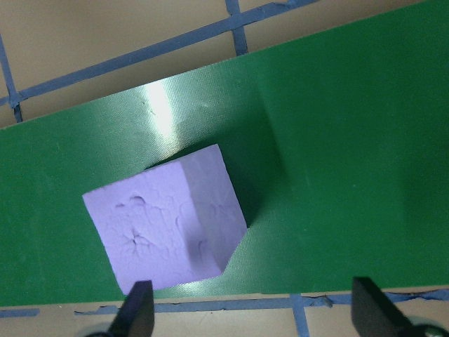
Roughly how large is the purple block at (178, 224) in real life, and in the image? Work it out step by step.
Physical size ≈ 8.3 cm
Endpoints: (105, 251), (238, 202)
Size in the image = √((238 - 105)² + (251 - 202)²) = 142 px
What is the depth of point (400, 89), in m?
0.17
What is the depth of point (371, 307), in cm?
12.5
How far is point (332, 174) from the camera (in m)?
0.19
